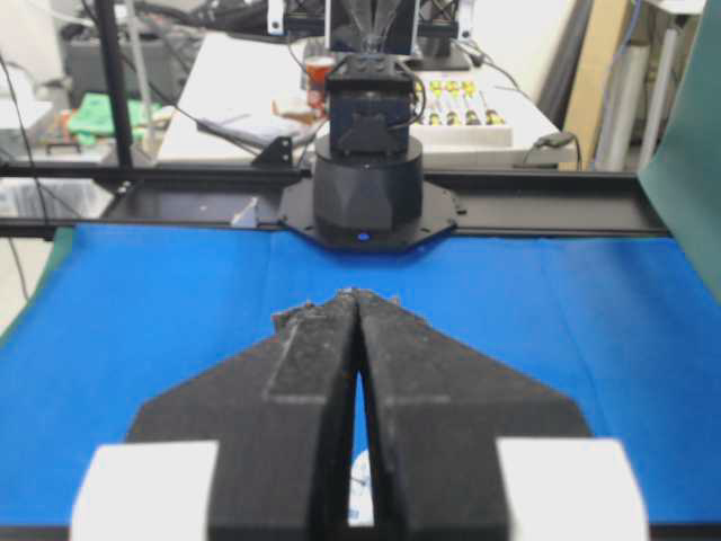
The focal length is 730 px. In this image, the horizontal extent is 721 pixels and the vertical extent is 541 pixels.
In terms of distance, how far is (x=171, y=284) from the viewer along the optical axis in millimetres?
680

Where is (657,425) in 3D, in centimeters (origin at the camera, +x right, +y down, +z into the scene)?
(20.7, 9.9, 50.2)

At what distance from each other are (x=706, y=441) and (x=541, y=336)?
0.153 meters

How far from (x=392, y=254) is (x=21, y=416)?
357 millimetres

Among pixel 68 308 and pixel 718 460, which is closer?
pixel 718 460

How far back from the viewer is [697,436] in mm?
486

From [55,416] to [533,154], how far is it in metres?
0.788

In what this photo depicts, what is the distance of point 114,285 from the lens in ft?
2.241

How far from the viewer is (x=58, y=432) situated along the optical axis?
522mm

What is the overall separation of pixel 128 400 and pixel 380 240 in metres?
0.287

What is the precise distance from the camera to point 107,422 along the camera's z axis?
52.5 cm

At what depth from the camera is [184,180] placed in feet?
2.997

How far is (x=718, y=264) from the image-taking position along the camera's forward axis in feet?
2.168

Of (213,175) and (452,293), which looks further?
(213,175)

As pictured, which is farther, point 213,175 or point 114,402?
point 213,175

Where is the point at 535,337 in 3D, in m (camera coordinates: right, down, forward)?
(0.146, 0.046, 0.596)

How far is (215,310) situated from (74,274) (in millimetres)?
162

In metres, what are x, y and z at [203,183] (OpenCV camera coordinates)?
(-0.189, -0.122, 0.909)

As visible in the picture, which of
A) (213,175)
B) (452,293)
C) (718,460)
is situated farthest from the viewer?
(213,175)

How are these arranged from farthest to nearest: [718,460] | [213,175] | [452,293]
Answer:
[213,175] → [452,293] → [718,460]

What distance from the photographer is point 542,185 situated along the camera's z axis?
88.0 cm

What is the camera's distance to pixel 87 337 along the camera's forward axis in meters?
0.615

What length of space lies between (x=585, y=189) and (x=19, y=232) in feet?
2.118
